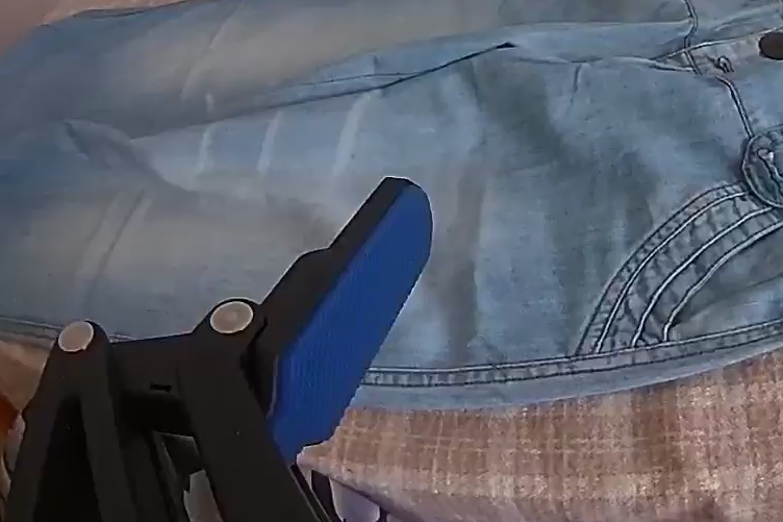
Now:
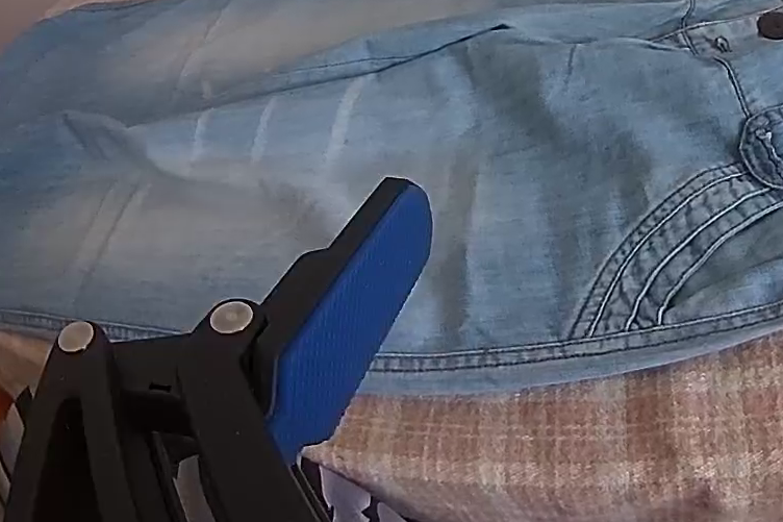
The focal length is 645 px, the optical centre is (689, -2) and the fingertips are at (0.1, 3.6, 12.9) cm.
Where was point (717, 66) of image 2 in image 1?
[721, 86]
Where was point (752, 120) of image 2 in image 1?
[755, 140]
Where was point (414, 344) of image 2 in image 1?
[424, 359]
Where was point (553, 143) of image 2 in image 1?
[559, 161]
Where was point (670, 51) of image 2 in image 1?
[673, 71]
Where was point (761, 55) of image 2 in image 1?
[764, 76]
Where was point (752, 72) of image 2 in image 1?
[755, 92]
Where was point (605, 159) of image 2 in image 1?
[611, 178]
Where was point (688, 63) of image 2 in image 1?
[692, 82]
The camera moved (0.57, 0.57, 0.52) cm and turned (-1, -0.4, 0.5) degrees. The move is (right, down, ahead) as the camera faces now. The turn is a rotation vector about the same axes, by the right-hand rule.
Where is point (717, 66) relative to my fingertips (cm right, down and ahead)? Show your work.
In image 1: (721, 86)
Lens distortion: small
Without the rotation = (721, 86) rotated by (1, 0.4, -0.5) degrees = (726, 74)
Parallax in x = 726 - 717 = 9 px, too small to triangulate
Depth ≈ 37.4 cm
Right of the camera = (x - centre x) * depth / focal length = (717 - 689) * 37.4 / 645 = 1.6 cm
Down from the camera = (y - centre y) * depth / focal length = (66 - (-2)) * 37.4 / 645 = 3.9 cm
Offset = (right, down, depth) - fingertips = (1.6, 3.9, 37.4) - (0.1, 3.6, 12.9) = (1.5, 0.3, 24.5) cm
Between the fingers? no
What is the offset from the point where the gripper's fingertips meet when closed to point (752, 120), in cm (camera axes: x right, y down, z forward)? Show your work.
In image 1: (755, 140)
Lens distortion: small
Without the rotation = (755, 140) rotated by (1, 0.4, -0.5) degrees = (760, 128)
Parallax in x = 760 - 752 = 8 px, too small to triangulate
Depth ≈ 35.4 cm
Right of the camera = (x - centre x) * depth / focal length = (752 - 689) * 35.4 / 645 = 3.5 cm
Down from the camera = (y - centre y) * depth / focal length = (120 - (-2)) * 35.4 / 645 = 6.7 cm
Offset = (right, down, depth) - fingertips = (3.5, 6.7, 35.4) - (0.1, 3.6, 12.9) = (3.4, 3.1, 22.5) cm
Between the fingers? no
